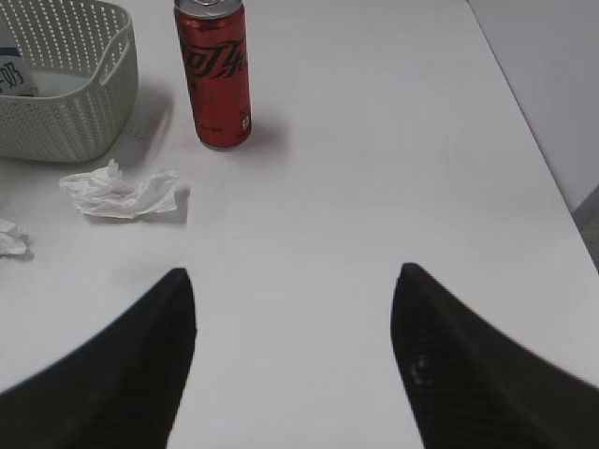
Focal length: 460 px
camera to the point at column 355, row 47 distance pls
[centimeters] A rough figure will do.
61 cm
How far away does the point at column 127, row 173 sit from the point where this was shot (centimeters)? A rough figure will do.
45 cm
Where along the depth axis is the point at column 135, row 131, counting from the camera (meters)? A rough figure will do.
0.49 m
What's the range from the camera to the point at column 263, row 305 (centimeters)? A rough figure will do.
37 cm
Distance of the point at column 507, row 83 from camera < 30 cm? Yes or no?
no
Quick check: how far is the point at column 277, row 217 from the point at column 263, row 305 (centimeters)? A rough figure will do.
9 cm
